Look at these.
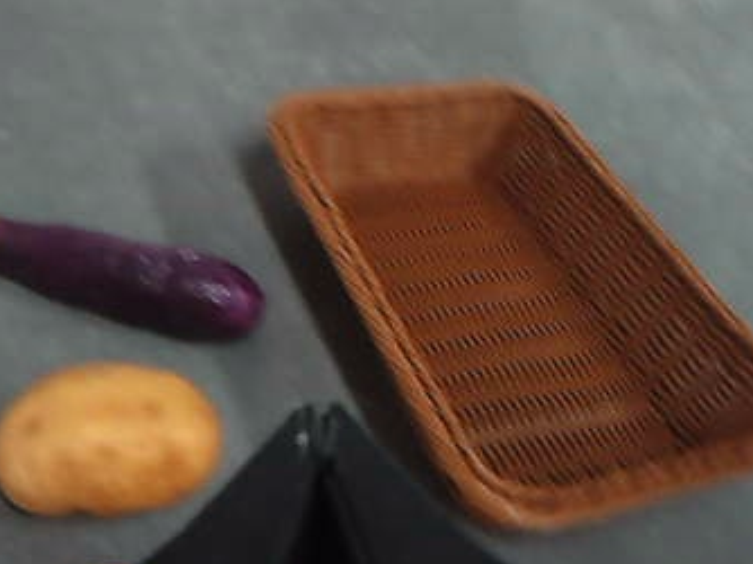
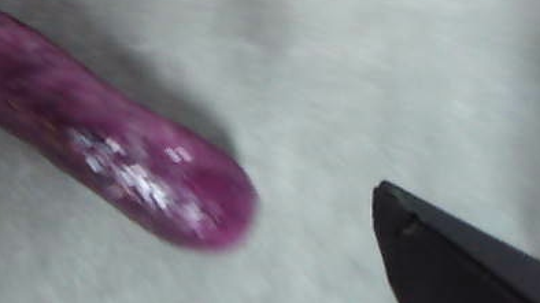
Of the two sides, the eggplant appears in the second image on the left.
